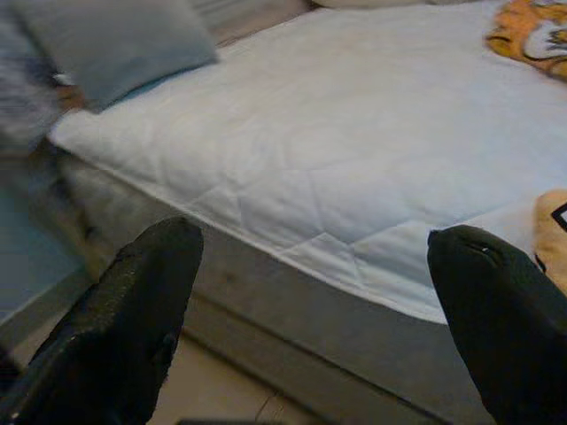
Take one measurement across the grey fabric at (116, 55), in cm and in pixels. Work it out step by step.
True span ≈ 38.0 cm
Edges: (50, 55), (214, 55)
Span in pixels = 214 - 50 = 164 px
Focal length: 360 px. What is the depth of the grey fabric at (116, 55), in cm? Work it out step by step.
Depth = focal length × true span / span in pixels = 360 × 38.0 / 164 = 83.4 cm
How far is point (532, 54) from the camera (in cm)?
63.9
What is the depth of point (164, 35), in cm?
86.4
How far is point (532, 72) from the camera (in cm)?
63.8
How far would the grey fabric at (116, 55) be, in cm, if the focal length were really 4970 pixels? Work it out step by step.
Depth = focal length × true span / span in pixels = 4970 × 38.0 / 164 = 1151.6 cm
